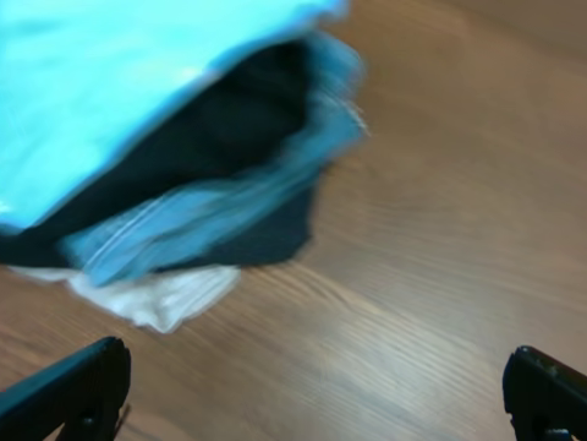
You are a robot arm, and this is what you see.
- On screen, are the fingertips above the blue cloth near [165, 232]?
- no
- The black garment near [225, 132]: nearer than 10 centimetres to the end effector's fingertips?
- no
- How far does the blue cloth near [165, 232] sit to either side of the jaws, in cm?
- left by 9.6 centimetres
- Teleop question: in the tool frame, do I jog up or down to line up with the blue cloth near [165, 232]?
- down
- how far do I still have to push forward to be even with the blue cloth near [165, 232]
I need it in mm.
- roughly 147 millimetres
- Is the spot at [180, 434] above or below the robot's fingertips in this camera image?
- below
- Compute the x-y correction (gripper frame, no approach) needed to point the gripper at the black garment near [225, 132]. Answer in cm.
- left by 5.0 centimetres, then up by 2.1 centimetres
